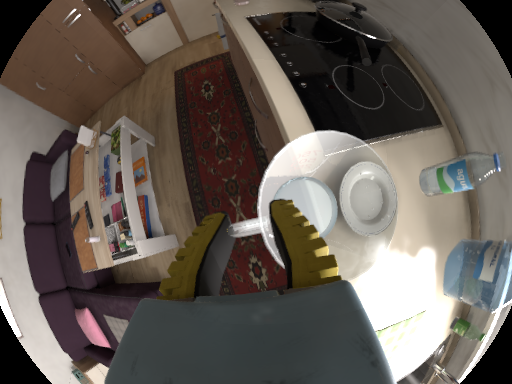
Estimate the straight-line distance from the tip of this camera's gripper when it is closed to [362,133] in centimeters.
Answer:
31.3

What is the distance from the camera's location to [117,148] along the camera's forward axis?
0.890 meters

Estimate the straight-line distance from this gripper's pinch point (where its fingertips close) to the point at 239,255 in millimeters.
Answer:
1107

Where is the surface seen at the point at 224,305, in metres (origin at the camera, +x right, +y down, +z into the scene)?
(-0.010, 0.035, 0.044)

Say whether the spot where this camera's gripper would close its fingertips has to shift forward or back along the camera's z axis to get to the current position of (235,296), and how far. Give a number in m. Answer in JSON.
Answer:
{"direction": "back", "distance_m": 0.086}

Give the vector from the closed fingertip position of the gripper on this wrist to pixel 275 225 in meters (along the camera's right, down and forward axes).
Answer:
(0.017, -0.005, -0.034)

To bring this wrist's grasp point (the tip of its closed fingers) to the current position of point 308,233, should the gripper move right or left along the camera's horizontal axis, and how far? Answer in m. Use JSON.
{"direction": "right", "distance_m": 0.032}

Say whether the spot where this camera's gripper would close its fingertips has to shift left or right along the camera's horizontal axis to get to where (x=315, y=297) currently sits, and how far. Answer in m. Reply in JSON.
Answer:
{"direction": "right", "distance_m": 0.021}

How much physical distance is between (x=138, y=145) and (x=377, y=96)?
1.647m

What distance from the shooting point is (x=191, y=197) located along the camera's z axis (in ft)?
4.038

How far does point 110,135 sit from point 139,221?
2.554ft

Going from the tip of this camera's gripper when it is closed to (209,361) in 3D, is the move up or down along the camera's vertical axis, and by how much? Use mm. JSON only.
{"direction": "down", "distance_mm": 16}

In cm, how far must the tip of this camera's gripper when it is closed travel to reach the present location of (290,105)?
28.3

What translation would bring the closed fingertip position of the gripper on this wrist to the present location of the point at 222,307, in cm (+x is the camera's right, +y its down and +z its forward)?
(-0.6, 0.9, -9.5)

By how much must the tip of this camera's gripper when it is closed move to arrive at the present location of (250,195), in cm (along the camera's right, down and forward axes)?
(-3.5, -0.1, 106.3)

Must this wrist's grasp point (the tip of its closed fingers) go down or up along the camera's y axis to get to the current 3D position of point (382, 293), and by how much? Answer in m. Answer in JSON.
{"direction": "down", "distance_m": 0.197}

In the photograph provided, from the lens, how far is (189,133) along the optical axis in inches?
51.40

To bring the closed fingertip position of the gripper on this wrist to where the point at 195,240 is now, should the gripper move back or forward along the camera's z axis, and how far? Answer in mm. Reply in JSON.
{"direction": "back", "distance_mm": 36}

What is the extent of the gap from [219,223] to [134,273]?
1729 mm

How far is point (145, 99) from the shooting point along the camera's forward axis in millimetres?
1430
